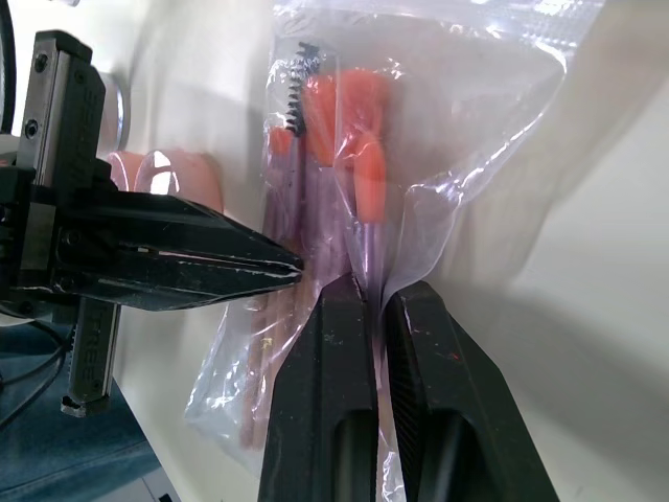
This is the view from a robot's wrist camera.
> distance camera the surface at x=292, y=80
It's roughly 11.5 centimetres from the lens.
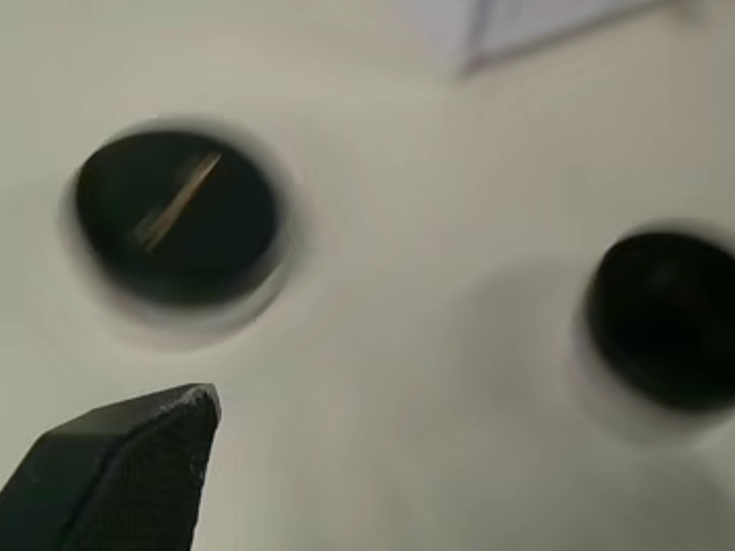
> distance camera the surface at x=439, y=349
It's roughly 22.1 centimetres from the lens.
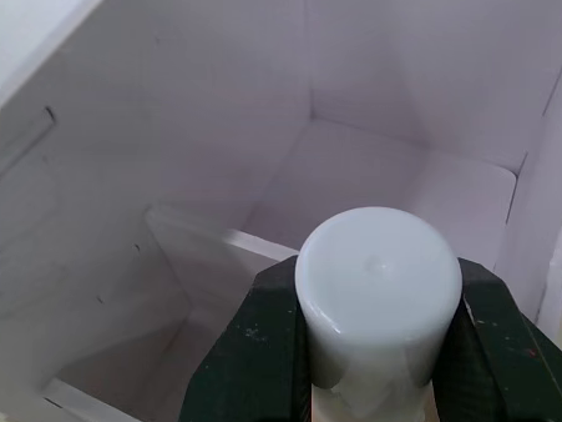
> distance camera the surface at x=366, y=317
It's roughly 6.9 centimetres from the lens.
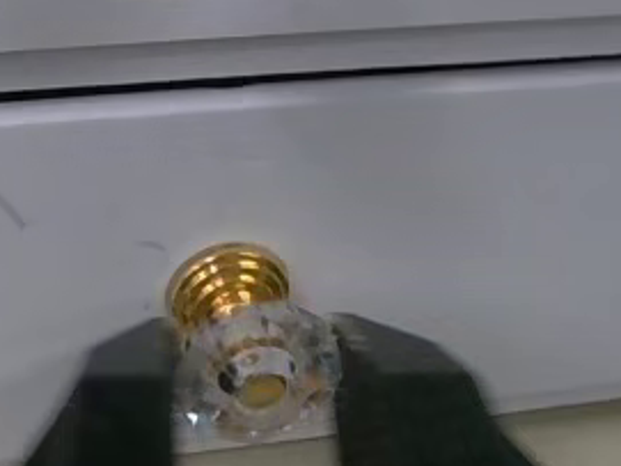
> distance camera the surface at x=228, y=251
It's roughly 9.5 centimetres from the lens.
